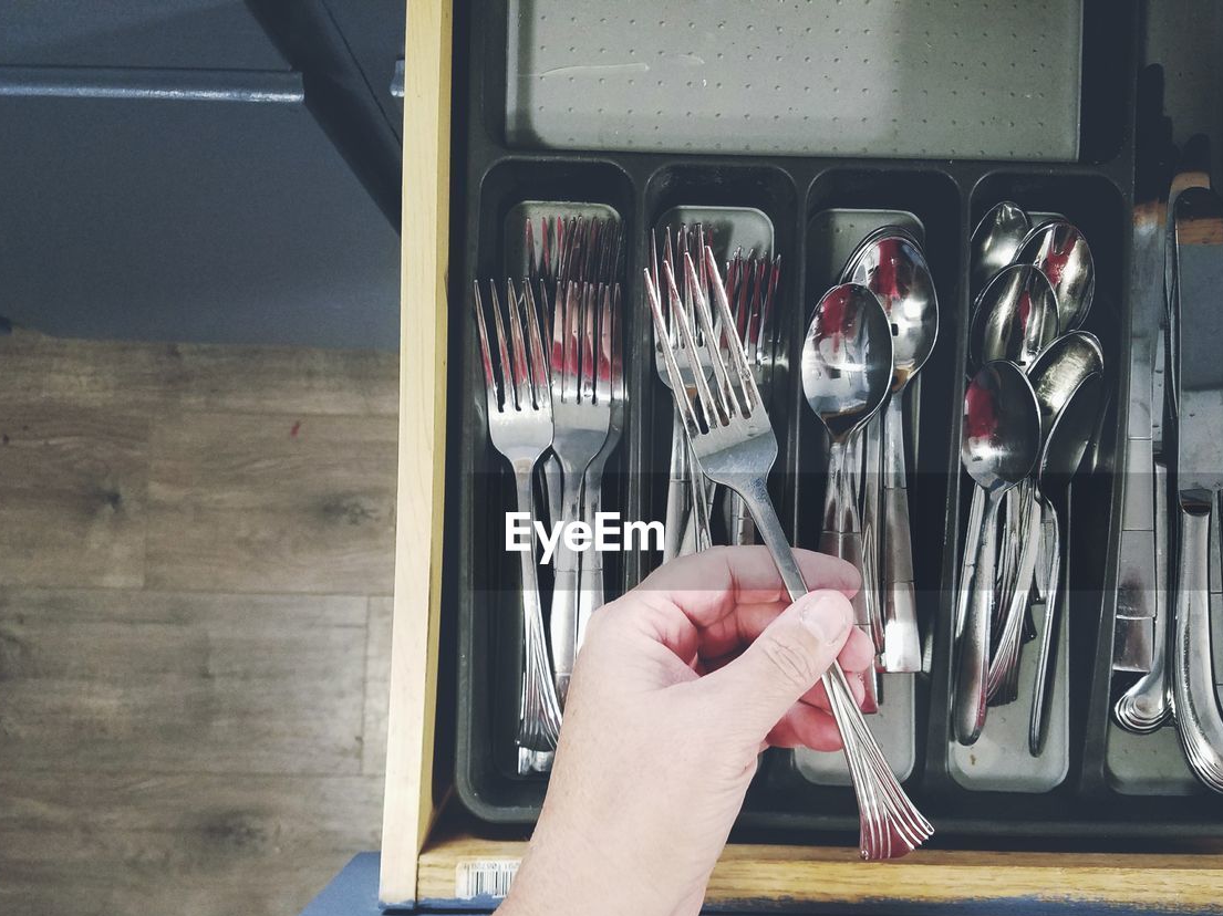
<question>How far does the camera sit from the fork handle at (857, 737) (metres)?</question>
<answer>0.343m</answer>
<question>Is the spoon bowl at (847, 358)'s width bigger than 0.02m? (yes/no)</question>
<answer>yes</answer>
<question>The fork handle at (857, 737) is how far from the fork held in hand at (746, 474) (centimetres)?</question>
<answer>9.5cm</answer>
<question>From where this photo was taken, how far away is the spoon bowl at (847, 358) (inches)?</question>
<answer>15.1in</answer>
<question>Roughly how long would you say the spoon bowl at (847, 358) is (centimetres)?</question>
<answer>5.7cm</answer>
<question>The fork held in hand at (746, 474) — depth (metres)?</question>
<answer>0.363m</answer>
